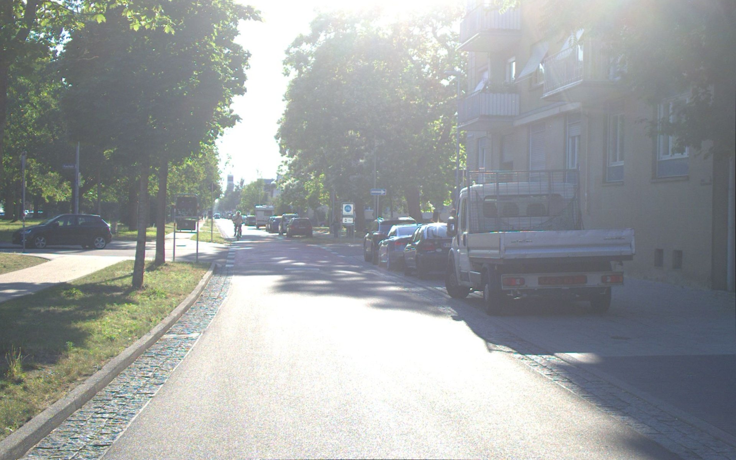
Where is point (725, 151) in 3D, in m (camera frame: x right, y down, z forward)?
(6.54, -1.32, 23.85)

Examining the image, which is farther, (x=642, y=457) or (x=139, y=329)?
(x=139, y=329)

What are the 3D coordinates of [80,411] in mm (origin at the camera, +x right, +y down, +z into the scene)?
(-2190, 1419, 10082)

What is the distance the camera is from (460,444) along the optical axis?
8.63 metres

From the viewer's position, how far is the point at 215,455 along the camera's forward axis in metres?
8.15

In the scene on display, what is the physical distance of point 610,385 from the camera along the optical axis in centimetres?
1257

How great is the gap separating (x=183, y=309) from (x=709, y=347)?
7.99m

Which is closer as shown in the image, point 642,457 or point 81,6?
point 642,457

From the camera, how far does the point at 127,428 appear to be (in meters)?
9.19

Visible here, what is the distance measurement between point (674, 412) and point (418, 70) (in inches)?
2474

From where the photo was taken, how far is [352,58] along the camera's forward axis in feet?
238

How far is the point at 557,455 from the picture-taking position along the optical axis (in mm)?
8398

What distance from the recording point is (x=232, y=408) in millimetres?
10284

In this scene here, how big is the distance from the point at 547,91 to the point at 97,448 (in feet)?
113

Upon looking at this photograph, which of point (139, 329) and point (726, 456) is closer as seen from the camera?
point (726, 456)

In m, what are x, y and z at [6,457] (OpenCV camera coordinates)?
(-2.17, 1.39, 7.93)

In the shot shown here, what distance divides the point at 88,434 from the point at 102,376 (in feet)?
9.01

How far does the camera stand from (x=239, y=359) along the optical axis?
45.3 ft

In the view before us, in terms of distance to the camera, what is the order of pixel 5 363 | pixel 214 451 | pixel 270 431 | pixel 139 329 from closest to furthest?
pixel 214 451
pixel 270 431
pixel 5 363
pixel 139 329

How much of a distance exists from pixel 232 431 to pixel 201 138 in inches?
580

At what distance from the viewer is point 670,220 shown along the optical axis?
2977cm

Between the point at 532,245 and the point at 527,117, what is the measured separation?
23.7m

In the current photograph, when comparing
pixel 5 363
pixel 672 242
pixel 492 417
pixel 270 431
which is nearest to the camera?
pixel 270 431
